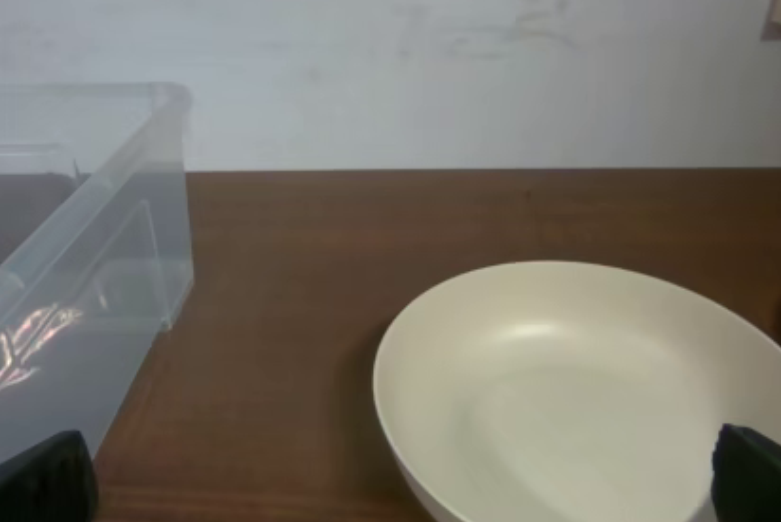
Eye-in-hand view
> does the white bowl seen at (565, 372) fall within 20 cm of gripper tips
No
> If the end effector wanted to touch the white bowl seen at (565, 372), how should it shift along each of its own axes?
Right by 10.2 cm, down by 14.8 cm and forward by 22.3 cm
